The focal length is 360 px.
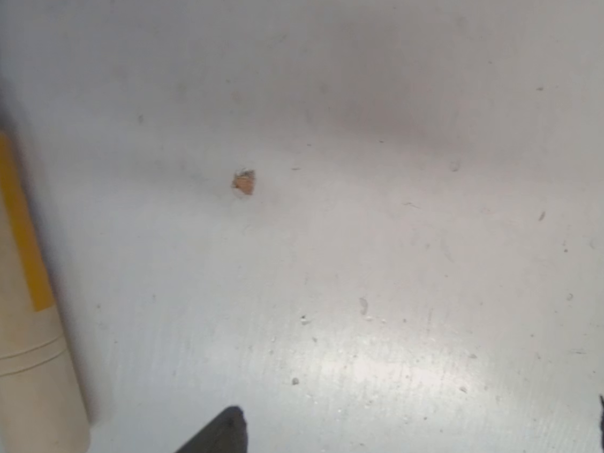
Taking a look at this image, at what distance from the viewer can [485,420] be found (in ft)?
0.636

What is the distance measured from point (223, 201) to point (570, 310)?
0.189 m

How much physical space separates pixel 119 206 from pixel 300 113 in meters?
0.085

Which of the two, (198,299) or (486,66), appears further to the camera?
(198,299)

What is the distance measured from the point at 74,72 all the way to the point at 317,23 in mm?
99

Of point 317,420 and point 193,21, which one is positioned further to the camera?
point 317,420

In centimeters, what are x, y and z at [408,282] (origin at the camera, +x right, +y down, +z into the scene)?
(5.5, 2.7, 17.7)

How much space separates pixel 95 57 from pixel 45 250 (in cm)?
7.9

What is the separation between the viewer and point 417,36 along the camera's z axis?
151mm

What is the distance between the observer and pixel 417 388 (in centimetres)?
19.1

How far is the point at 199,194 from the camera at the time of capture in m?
0.173

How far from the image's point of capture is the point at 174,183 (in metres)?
0.172

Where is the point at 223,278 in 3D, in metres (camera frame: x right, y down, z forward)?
(-0.033, 0.022, 0.181)

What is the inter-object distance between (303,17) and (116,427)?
0.644 ft

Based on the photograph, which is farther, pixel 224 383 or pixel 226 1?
pixel 224 383

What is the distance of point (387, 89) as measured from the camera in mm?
157

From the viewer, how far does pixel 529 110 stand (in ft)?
0.502

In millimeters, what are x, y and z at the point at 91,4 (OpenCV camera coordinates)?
(-80, -83, 160)

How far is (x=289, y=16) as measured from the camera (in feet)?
0.504

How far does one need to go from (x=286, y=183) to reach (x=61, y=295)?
0.105 m

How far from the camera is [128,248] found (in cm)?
17.9
